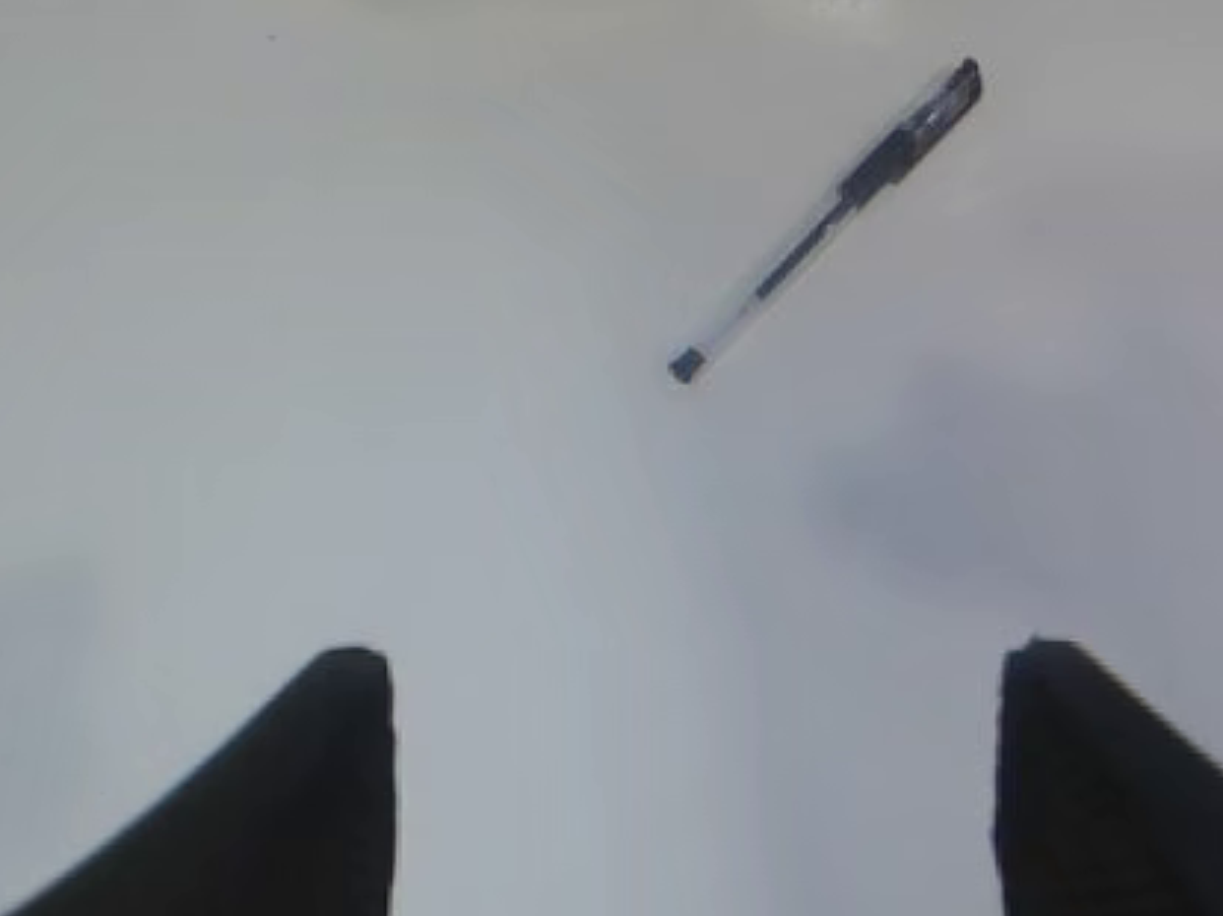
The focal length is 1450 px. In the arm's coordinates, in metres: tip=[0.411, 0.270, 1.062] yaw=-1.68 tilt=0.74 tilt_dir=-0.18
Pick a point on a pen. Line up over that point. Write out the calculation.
Pen: at (952, 96)
Where the gripper would land: (611, 870)
Gap right in the image ~ 0.107 m
Gap up in the image ~ 0.243 m
Image right, in the arm's axes = (cos(yaw), sin(yaw)) = (cos(-1.68), sin(-1.68)) = (-0.109, -0.994)
Image up, in the arm's axes = (-sin(yaw), cos(yaw)) = (0.994, -0.109)
Move = gap right * image right + gap up * image up = 0.107 * (-0.109, -0.994) + 0.243 * (0.994, -0.109) = (0.230, -0.133) m
New position = tip + move = (0.411, 0.270) + (0.230, -0.133) = (0.641, 0.137) m
Distance to move = sqrt(0.230**2 + (-0.133)**2) = 0.266 m
Lined up before moving (within 0.02 m)? 0.266 >= 0.02, so no
